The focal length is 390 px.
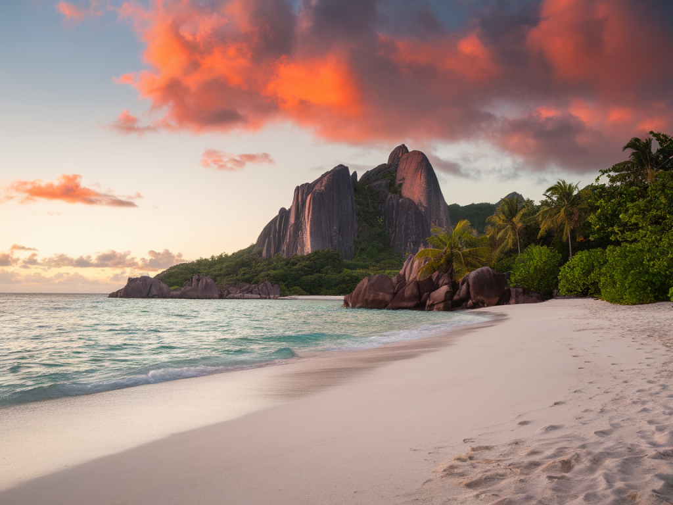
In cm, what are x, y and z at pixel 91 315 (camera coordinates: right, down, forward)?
(-1705, 436, 2728)

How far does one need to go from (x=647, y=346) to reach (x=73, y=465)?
27.0ft

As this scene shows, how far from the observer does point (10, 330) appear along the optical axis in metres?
15.5

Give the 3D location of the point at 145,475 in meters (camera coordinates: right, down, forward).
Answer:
(-1.34, 1.56, 2.76)

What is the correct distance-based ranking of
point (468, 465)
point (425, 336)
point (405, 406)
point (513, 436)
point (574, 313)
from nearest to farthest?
point (468, 465) < point (513, 436) < point (405, 406) < point (425, 336) < point (574, 313)

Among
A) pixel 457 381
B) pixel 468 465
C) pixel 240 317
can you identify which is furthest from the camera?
pixel 240 317

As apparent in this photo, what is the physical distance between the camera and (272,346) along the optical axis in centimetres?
1134

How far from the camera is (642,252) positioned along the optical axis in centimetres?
1795

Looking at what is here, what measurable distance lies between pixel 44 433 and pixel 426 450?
12.4 feet

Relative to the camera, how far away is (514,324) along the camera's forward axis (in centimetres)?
1422

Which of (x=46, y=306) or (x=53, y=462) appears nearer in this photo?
(x=53, y=462)

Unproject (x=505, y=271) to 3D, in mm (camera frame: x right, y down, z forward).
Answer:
(18640, 2144, 43438)

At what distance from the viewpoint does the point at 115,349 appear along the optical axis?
10664mm

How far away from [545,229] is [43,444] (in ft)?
146

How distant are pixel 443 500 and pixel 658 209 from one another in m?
20.7

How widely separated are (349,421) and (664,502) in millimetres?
2392

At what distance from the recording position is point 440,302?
33.2m

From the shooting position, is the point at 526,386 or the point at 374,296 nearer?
the point at 526,386

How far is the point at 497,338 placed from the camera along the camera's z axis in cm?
1002

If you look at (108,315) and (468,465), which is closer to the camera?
(468,465)

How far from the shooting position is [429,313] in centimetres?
2894

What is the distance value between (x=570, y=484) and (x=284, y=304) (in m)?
54.0

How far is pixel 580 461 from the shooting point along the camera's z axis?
2266 millimetres
